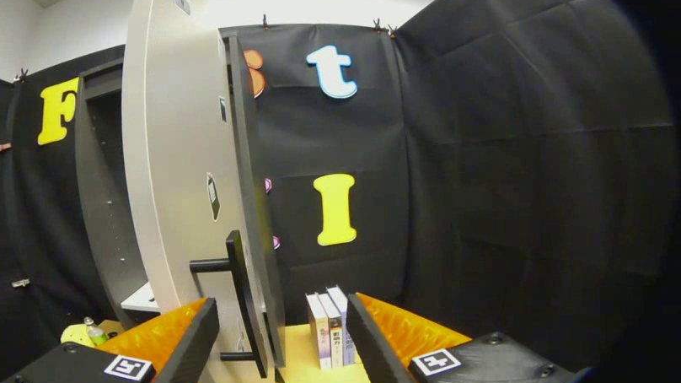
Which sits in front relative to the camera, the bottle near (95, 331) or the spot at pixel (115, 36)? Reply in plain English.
In this photo, of the bottle near (95, 331) and the spot at pixel (115, 36), the one closer to the camera is the bottle near (95, 331).
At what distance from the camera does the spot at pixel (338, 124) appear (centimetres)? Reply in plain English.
Relative to the camera, the spot at pixel (338, 124) sits at a depth of 102.3 centimetres.
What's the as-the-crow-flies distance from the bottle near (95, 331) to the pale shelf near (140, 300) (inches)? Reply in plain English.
The straight-line distance between the bottle near (95, 331) and the pale shelf near (140, 300) is 11.8 inches.
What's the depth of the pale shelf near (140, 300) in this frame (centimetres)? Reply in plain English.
The pale shelf near (140, 300) sits 46.4 centimetres from the camera.
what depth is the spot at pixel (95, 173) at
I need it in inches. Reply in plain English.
The range from the camera to the spot at pixel (95, 173) is 16.6 inches.
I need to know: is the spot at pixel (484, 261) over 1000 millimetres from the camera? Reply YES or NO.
NO
